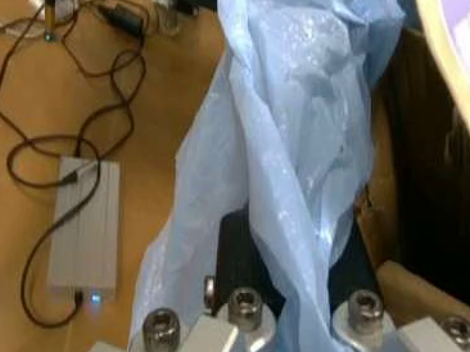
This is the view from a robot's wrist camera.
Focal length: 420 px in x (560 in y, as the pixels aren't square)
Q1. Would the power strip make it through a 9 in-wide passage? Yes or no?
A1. Yes

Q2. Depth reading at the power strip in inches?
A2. 35.2 in

